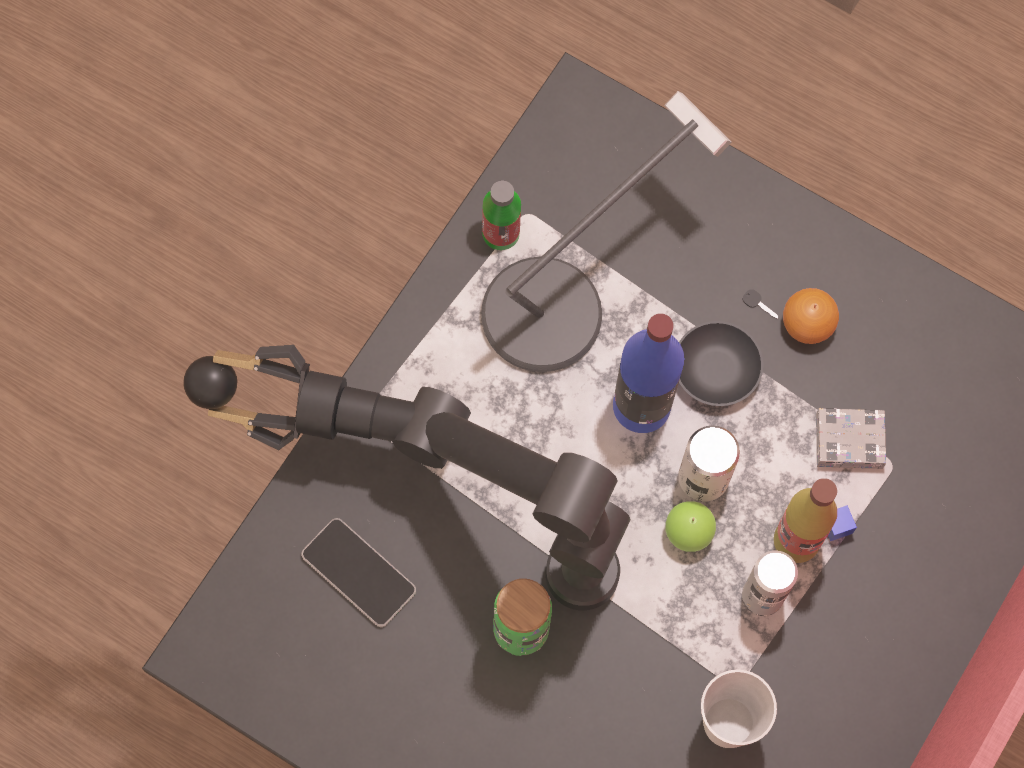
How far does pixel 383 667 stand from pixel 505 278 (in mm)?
535

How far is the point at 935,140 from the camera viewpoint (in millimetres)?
3889

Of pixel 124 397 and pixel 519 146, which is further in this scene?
pixel 124 397

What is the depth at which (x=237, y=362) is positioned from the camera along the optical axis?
2706 millimetres

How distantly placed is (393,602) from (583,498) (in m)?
0.418

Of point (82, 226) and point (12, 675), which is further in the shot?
point (82, 226)

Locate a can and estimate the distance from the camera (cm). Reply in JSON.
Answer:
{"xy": [708, 463], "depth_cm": 269.4}

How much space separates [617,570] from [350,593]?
0.336 meters

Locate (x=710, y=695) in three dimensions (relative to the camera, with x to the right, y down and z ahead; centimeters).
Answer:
(24.1, 37.8, 266.5)

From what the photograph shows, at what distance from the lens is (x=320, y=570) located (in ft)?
9.063

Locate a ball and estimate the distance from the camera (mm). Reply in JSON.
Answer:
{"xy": [209, 383], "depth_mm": 2701}

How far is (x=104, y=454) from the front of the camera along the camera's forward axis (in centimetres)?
367.9

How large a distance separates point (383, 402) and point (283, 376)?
0.127 metres

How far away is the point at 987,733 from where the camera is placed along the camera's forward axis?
2.160 meters

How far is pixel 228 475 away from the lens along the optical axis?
3.671 m

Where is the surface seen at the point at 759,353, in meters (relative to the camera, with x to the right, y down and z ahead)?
(0.321, -0.040, 2.842)

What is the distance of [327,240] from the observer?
380.9 centimetres

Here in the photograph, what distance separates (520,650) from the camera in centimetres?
270.3
